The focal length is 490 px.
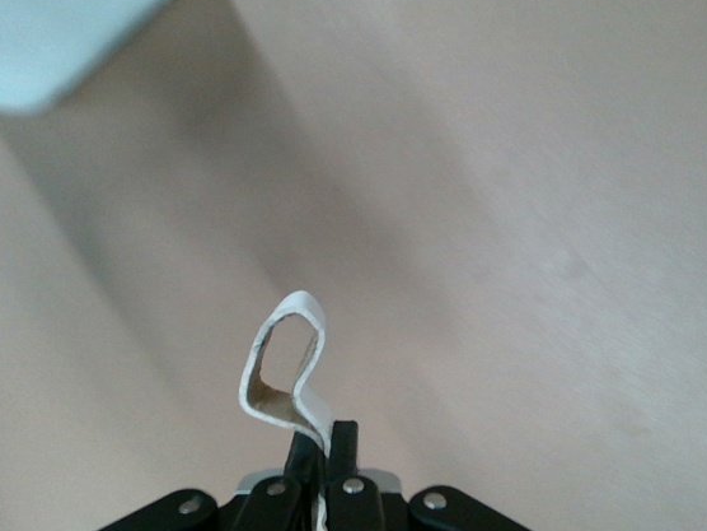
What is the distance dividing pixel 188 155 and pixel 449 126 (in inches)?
5.53

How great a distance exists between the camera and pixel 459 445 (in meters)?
0.266

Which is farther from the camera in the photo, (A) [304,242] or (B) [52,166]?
(B) [52,166]

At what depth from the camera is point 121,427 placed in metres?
0.306

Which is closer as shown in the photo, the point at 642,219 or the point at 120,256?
the point at 642,219

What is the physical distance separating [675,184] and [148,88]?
0.894ft

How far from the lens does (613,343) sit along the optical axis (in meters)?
0.243

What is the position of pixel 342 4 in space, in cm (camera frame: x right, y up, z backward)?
(-0.5, 12.9, -24.3)

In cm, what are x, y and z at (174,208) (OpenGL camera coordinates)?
(-10.0, 3.2, -27.7)

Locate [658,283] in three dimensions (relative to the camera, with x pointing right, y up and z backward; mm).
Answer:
(147, -9, -235)

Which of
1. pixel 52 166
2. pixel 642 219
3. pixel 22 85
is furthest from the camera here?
pixel 52 166

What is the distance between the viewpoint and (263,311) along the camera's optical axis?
27.6 centimetres

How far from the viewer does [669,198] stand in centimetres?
22.8

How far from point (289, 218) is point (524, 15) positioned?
0.151 meters

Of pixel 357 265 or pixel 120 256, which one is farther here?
pixel 120 256

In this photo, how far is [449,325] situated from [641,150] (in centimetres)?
12.4

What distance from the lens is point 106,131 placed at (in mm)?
277

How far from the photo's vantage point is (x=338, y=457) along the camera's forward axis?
13.4 centimetres

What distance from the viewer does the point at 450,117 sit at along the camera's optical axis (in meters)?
0.242

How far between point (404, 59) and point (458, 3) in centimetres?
3.5

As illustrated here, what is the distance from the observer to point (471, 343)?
257 mm

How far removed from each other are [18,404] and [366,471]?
0.271m

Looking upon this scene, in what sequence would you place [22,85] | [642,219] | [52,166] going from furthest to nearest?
[52,166] → [22,85] → [642,219]
